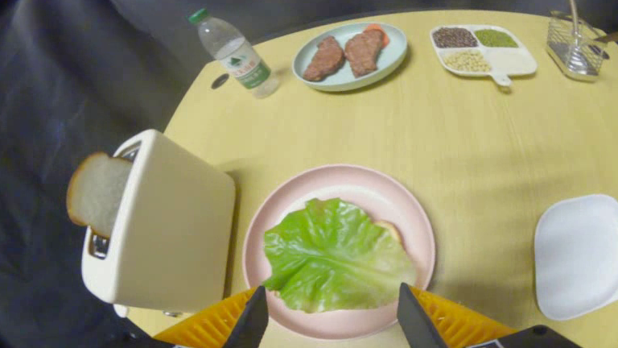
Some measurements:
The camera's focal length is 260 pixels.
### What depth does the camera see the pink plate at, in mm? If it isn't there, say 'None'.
Approximately 285 mm

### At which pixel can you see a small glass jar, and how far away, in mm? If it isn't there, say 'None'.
None

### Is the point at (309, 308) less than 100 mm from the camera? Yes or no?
No

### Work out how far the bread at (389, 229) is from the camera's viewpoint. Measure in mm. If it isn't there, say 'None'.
Approximately 247 mm

